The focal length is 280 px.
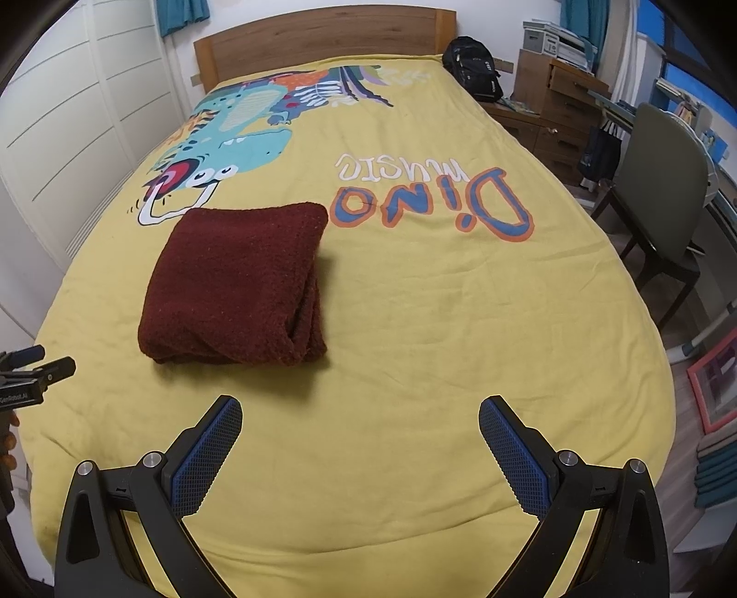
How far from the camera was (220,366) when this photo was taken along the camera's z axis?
31.2 cm

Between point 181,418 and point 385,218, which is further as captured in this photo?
point 385,218

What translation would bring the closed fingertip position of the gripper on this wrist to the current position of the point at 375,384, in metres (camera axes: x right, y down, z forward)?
(0.011, 0.037, 0.164)

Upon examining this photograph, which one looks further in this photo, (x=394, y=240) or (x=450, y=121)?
(x=450, y=121)

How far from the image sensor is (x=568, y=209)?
45.4 cm

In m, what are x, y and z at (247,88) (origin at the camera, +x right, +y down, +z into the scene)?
(-0.593, -1.161, 1.012)

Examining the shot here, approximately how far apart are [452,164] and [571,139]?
4.876 ft

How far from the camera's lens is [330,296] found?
14.02 inches

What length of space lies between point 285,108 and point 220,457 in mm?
1176

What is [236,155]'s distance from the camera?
0.628 metres

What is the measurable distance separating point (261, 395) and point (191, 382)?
4.08 inches

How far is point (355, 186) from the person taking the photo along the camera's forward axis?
481mm

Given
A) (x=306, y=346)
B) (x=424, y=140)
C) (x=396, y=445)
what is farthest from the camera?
(x=424, y=140)

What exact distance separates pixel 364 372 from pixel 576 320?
11.81 inches

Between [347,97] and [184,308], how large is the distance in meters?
1.051

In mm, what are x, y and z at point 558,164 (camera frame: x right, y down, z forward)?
(1284, -989, 1338)

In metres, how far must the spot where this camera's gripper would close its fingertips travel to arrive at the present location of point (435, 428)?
0.171

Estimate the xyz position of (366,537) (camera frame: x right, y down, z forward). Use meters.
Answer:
(0.004, 0.214, 0.212)

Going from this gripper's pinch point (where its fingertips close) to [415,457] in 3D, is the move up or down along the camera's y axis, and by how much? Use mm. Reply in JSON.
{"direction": "down", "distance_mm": 103}

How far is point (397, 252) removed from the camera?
0.387 metres

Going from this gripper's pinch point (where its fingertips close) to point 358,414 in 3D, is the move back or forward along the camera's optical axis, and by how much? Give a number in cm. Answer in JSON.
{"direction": "forward", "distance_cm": 14.9}

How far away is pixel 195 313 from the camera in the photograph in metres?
0.263

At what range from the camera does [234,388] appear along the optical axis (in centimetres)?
29.8

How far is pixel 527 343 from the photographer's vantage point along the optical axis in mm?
303

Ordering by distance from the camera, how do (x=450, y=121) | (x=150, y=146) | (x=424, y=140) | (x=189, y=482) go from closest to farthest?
(x=189, y=482)
(x=424, y=140)
(x=450, y=121)
(x=150, y=146)

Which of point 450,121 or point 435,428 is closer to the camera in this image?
point 435,428

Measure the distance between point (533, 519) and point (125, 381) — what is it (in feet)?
1.807
